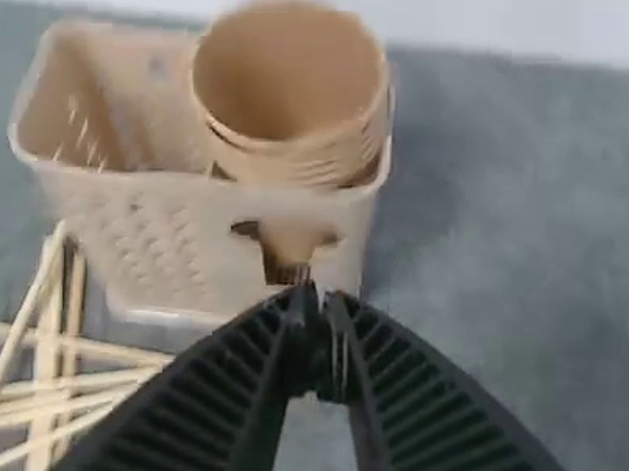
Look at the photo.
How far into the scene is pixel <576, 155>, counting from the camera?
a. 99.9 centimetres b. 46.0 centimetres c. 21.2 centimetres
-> b.
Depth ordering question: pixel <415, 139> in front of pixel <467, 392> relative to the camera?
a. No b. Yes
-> a.
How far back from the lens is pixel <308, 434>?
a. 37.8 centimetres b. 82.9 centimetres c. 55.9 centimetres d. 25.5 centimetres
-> a.
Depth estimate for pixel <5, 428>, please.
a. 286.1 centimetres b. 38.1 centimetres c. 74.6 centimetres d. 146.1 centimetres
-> b.
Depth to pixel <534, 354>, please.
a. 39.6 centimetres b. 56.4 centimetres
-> a.
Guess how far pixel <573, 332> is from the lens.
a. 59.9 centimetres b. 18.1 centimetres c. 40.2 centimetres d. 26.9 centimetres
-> c.
